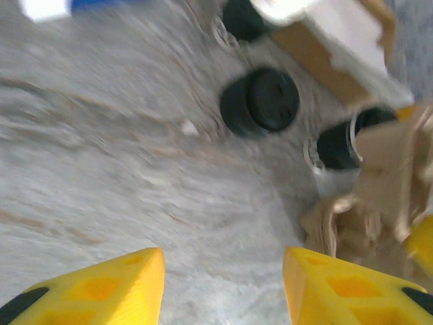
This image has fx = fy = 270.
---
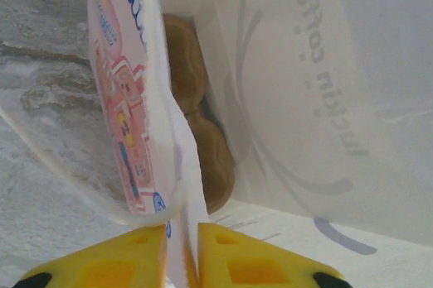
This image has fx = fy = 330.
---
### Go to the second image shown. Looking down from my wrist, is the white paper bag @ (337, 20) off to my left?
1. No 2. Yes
1

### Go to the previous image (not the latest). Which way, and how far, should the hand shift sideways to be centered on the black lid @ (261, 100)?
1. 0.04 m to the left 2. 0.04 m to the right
2

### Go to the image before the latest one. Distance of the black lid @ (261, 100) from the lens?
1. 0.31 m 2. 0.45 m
1

